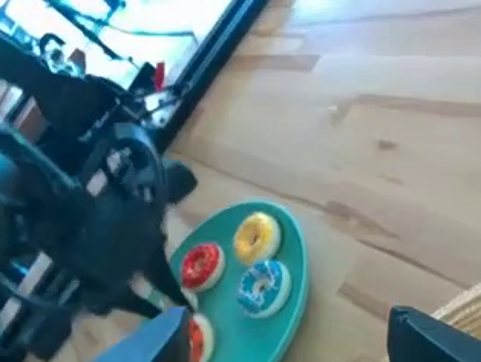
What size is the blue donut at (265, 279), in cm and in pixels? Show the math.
Physical size ~ 4.8 cm
Edge pixels: (259, 318), (270, 259)
Apparent size = sqrt((270 - 259)**2 + (318 - 259)**2) = 60 px
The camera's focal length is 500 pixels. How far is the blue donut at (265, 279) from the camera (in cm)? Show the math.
Depth = focal length * physical size / apparent size = 500 * 4.8 / 60 = 40.0 cm
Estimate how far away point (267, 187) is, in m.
0.50
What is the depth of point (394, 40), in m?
0.47
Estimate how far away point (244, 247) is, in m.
0.44
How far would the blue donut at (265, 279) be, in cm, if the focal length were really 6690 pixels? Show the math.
Depth = focal length * physical size / apparent size = 6690 * 4.8 / 60 = 535.2 cm
